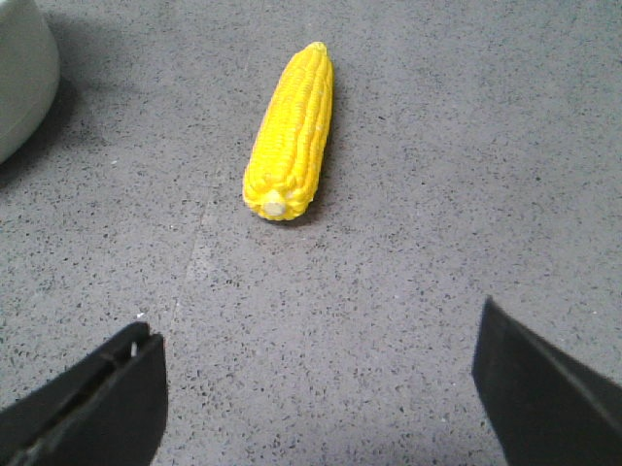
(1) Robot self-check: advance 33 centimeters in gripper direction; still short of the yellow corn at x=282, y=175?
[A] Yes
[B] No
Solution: [B]
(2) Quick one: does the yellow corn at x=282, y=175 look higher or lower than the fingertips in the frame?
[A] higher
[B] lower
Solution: [A]
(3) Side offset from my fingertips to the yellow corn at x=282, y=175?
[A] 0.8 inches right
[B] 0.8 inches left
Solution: [B]
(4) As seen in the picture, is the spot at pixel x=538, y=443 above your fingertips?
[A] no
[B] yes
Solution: [A]
